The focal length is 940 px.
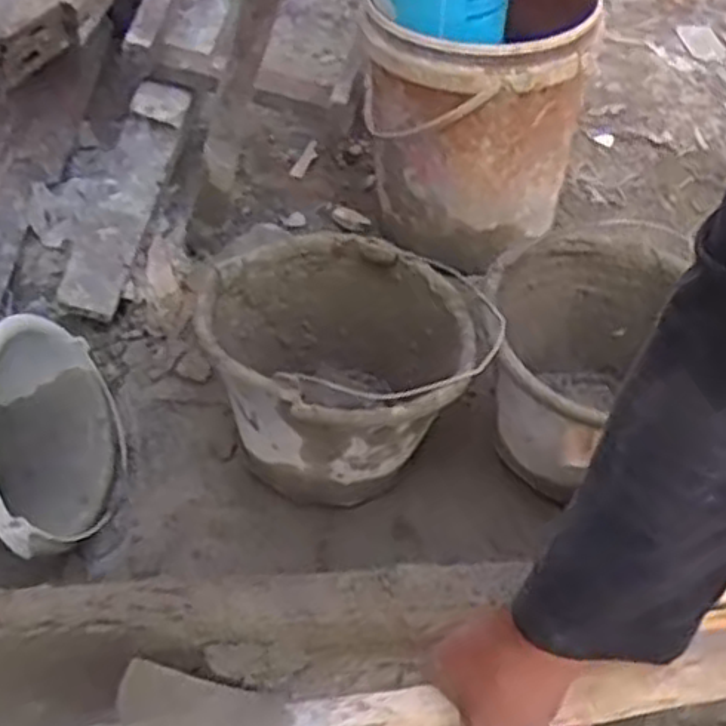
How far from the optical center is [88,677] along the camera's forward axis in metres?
0.933

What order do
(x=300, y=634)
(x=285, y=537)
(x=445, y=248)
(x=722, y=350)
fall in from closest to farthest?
(x=722, y=350) < (x=300, y=634) < (x=285, y=537) < (x=445, y=248)

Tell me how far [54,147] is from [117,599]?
3.083ft

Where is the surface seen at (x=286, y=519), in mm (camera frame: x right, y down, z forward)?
(-87, 179, 1087)

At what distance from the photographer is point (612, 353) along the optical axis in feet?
3.889

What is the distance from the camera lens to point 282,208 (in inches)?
57.55

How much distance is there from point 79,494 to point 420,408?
1.499 feet

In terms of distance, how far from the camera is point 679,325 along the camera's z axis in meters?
0.398

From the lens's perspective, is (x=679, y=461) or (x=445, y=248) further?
(x=445, y=248)

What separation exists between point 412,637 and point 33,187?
3.081 ft

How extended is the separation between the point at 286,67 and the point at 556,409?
3.553 feet

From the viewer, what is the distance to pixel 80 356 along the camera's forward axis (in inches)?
45.23

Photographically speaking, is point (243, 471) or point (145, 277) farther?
point (145, 277)

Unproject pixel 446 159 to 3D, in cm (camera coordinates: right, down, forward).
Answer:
(10.9, -26.5, 120.8)

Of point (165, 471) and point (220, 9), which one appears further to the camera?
point (220, 9)

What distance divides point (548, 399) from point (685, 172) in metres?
0.750

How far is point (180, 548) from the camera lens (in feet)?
3.527

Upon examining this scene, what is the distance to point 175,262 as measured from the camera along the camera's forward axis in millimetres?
1383

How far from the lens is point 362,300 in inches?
43.09

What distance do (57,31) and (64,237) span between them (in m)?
0.300

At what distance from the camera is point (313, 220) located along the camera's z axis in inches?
57.10

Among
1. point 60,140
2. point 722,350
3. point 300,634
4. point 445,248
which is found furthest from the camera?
point 60,140

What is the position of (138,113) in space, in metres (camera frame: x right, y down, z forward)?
(-0.332, -0.370, 1.381)
